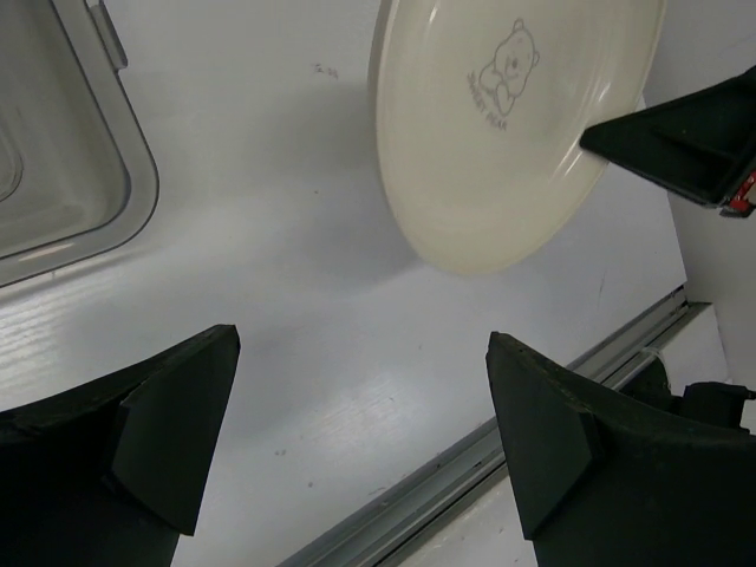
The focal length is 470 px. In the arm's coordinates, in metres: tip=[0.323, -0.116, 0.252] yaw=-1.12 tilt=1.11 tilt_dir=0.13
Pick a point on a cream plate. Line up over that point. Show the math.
Cream plate: at (489, 88)
Spot straight below the gripper: (205, 343)
Gap right in the picture ~ 0.082 m
Gap up in the picture ~ 0.124 m
Picture right, in the arm's axes = (cos(yaw), sin(yaw)) = (cos(-1.12), sin(-1.12)) = (0.436, -0.900)
Picture up, in the arm's axes = (-sin(yaw), cos(yaw)) = (0.900, 0.436)
Move = gap right * picture right + gap up * picture up = 0.082 * (0.436, -0.900) + 0.124 * (0.900, 0.436) = (0.147, -0.020) m
New position = tip + move = (0.323, -0.116) + (0.147, -0.020) = (0.470, -0.136) m
Distance to move = sqrt(0.147**2 + (-0.020)**2) = 0.148 m
Lined up already (within 0.02 m)? 0.148 >= 0.02, so no
